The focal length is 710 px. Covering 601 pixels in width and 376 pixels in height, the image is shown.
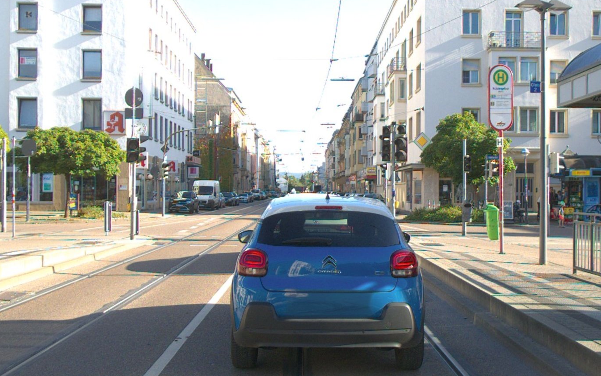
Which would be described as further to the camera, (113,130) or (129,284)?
(113,130)

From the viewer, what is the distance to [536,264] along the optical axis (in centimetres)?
1259

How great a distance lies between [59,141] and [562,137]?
32434 millimetres

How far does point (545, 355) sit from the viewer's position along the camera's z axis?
241 inches

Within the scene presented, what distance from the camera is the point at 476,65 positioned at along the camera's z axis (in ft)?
159

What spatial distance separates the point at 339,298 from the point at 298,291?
13.4 inches

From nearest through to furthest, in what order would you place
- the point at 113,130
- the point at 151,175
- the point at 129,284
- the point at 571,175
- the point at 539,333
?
the point at 539,333
the point at 129,284
the point at 571,175
the point at 113,130
the point at 151,175

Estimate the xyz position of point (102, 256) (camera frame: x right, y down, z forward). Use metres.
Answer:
(-4.51, 1.49, 16.31)

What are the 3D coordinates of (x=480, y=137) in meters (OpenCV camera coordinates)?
(9.84, -2.64, 38.45)

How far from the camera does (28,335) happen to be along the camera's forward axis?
7.75m

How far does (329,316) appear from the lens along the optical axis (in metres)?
5.69

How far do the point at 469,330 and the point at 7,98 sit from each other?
152 ft

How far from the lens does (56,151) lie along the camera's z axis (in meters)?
38.1

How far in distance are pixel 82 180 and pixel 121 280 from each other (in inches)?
1509

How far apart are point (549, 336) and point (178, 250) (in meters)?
13.7

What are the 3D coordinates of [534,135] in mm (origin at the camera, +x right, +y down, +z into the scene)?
(15749, -3386, 47244)

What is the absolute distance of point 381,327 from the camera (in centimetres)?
581

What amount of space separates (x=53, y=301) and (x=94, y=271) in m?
3.71

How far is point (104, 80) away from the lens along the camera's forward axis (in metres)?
48.2

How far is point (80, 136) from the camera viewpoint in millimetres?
39136

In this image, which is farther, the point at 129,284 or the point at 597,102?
the point at 129,284

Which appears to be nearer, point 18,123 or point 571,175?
point 571,175

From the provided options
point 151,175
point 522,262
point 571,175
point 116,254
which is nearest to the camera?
point 522,262
